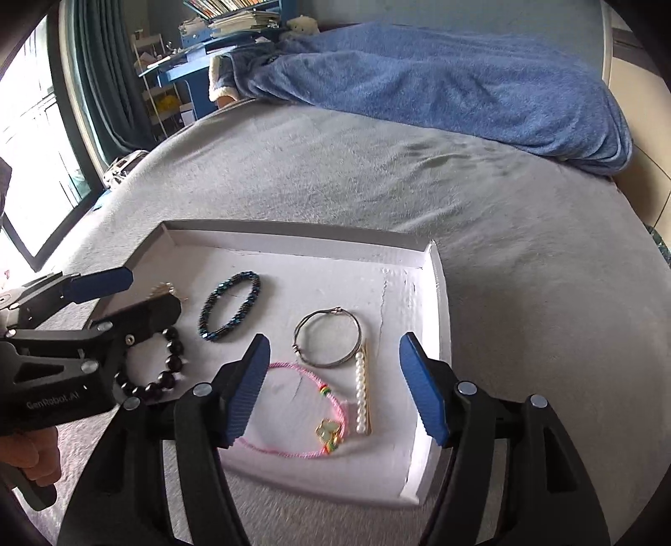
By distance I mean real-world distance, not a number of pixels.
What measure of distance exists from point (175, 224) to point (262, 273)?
0.415ft

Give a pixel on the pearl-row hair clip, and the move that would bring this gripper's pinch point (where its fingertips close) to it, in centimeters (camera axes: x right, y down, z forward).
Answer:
(363, 393), offset (1.9, 3.9, 2.5)

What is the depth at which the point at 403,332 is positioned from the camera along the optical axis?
18.4cm

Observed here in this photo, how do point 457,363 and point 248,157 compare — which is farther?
point 248,157

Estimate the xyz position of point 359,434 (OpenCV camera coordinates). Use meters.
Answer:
(0.017, 0.098, 0.138)

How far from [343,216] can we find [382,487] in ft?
0.854

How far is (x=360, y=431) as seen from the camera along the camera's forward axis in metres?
0.138

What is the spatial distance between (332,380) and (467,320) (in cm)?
11.9

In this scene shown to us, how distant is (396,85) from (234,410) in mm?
759

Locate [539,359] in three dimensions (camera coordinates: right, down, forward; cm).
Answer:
(17.3, 7.0, 15.6)

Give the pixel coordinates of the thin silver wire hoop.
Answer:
(328,338)

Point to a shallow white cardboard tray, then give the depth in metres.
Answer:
(436, 294), 0.169 metres

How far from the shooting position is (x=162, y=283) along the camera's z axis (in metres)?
0.223

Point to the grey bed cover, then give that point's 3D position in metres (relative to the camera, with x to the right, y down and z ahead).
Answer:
[524, 294], at (0.187, 0.018, 0.200)

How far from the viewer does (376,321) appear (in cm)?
19.2

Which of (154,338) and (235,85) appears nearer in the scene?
(154,338)

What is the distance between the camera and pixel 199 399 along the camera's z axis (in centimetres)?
6.7

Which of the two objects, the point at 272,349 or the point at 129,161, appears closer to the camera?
the point at 272,349

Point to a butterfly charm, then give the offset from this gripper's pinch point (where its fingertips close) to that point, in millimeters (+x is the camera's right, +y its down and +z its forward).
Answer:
[328,432], offset (-4, 60, 10)

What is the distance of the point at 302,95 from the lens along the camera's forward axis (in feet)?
2.099

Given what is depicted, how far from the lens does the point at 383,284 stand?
0.700ft

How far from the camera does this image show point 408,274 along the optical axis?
217 millimetres
